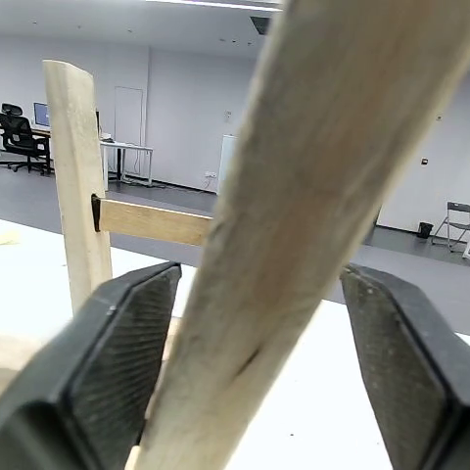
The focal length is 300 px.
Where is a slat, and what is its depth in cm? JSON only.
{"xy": [120, 217], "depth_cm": 21.2}
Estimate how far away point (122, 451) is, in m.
0.071
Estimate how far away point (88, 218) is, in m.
0.199
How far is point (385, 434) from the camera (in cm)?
7.3
